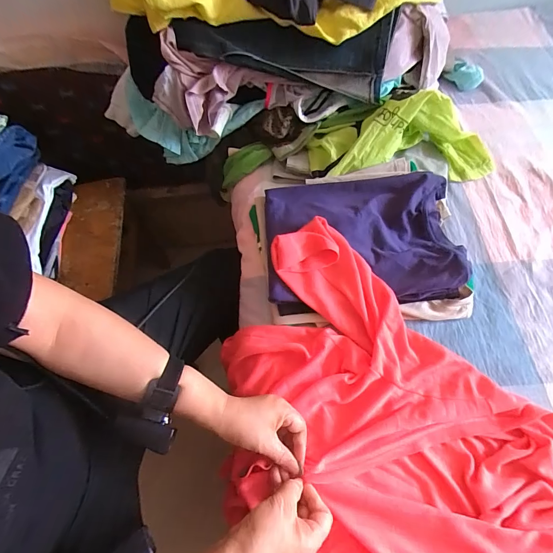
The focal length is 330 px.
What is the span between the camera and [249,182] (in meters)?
0.69

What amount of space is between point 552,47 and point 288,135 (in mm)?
753

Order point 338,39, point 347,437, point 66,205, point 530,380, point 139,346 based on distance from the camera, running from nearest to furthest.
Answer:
point 139,346, point 347,437, point 530,380, point 338,39, point 66,205

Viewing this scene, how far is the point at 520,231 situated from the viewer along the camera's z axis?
609mm

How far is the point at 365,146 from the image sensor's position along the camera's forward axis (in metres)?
0.61

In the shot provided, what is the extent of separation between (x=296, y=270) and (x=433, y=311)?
22.6 centimetres

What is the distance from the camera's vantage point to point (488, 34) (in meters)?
0.85

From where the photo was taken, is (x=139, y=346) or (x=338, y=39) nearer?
(x=139, y=346)

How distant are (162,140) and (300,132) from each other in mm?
292

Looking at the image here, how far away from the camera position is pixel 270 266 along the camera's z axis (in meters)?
0.53

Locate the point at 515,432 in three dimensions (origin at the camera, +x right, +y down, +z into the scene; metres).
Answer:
(0.316, 0.206, 0.439)

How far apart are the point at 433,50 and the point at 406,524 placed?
790 mm

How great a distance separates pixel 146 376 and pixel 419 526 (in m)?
0.36

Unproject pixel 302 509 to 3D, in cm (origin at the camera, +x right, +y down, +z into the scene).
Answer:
(3.0, 27.1, 38.6)

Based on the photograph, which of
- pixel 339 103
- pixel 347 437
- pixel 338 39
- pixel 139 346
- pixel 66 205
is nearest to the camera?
pixel 139 346

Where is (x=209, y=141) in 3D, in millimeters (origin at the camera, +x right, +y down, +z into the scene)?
(-145, -292, 718)

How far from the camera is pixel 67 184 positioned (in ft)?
2.67

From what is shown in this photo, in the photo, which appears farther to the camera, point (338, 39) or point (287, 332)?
point (338, 39)

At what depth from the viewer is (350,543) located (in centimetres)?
38.7

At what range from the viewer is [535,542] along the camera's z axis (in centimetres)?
37.4

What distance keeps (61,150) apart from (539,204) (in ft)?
3.55

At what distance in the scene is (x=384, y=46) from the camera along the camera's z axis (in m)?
0.60

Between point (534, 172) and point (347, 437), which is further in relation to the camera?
point (534, 172)
